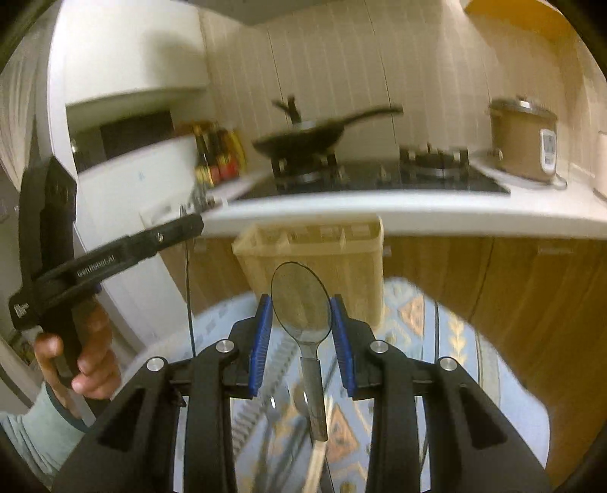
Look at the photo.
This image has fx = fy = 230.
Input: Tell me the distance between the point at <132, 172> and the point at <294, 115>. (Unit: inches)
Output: 22.6 in
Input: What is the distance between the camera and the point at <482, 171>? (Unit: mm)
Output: 505 mm
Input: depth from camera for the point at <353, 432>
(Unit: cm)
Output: 18.8 cm
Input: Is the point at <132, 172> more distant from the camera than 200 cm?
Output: no
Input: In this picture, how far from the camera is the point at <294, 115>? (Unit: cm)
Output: 63.3 cm
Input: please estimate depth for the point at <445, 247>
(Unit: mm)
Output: 406 mm
